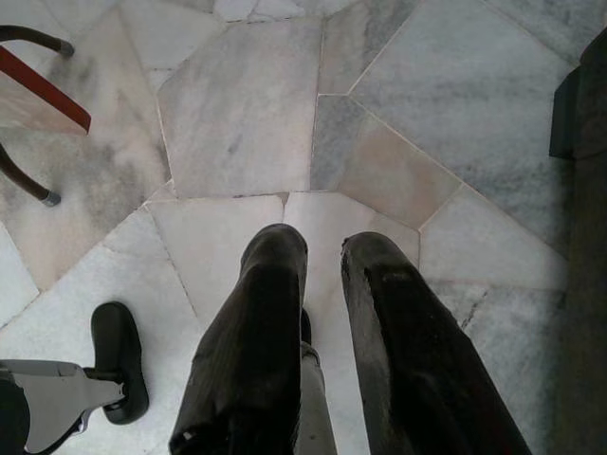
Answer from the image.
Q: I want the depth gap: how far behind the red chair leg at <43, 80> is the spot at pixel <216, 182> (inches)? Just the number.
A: 12.4
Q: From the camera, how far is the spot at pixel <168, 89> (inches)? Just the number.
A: 26.5
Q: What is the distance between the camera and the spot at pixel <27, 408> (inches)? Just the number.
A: 13.7
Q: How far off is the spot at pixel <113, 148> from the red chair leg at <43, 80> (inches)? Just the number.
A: 13.4
